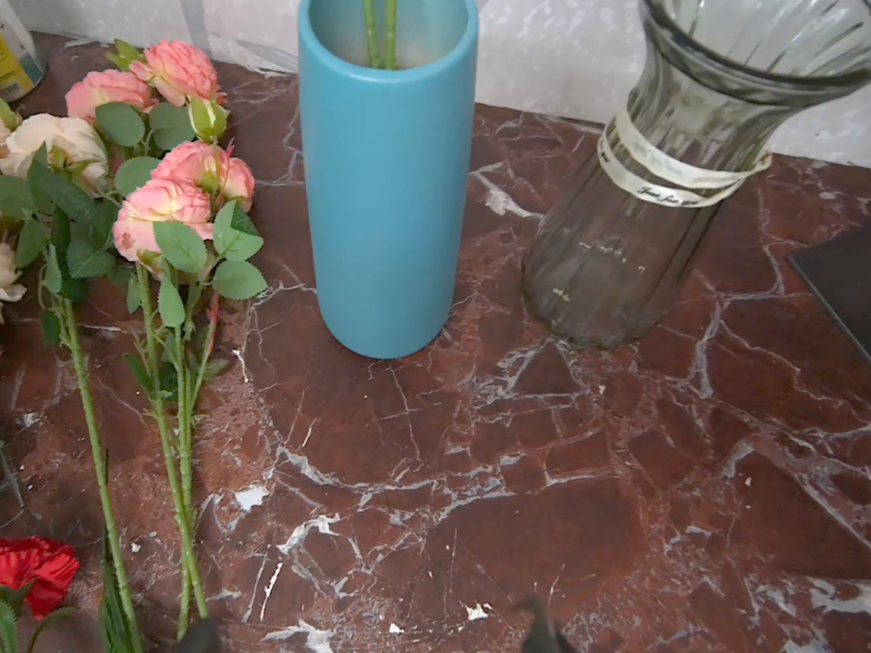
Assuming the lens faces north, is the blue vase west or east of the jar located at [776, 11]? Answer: west
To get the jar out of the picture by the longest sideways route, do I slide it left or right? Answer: left
